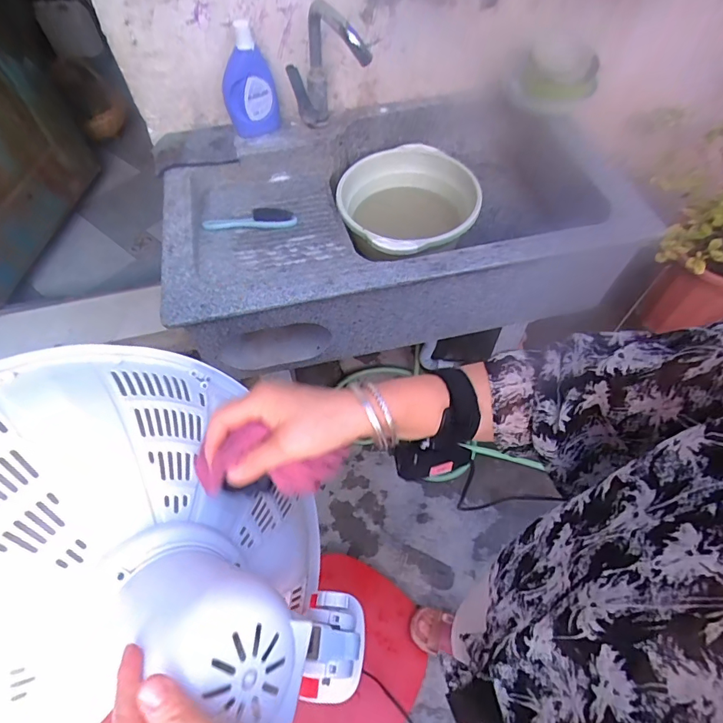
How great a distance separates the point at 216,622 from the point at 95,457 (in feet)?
0.593

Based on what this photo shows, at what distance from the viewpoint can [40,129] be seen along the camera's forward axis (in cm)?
159.5

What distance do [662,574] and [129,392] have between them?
0.438 m

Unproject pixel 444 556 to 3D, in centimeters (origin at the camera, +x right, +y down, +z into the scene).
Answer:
(23.0, 53.9, 122.6)

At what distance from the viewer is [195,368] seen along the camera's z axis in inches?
20.72

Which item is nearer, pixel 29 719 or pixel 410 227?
pixel 29 719

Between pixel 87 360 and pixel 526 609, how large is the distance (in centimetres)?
45.2

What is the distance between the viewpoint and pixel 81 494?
354 mm

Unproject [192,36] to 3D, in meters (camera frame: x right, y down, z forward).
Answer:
(-0.321, -0.619, 0.847)

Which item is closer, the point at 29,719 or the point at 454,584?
the point at 29,719

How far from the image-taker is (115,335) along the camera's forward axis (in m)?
1.516

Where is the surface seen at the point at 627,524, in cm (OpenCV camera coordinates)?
(16.1, 9.9, 26.9)

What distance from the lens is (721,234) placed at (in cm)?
101.1

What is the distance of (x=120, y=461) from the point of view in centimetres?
38.1

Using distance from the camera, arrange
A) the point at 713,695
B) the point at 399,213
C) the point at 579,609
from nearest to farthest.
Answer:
the point at 713,695, the point at 579,609, the point at 399,213

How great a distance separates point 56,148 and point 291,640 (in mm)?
1998

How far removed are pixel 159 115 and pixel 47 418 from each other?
31.97 inches

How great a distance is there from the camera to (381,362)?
155.1 centimetres

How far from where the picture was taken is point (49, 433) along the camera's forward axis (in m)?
0.367

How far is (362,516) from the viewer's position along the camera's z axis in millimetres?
1283

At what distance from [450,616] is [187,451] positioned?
3.184 feet

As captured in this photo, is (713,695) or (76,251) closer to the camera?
(713,695)

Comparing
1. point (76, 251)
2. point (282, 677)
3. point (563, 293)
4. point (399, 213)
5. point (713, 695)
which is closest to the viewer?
point (713, 695)
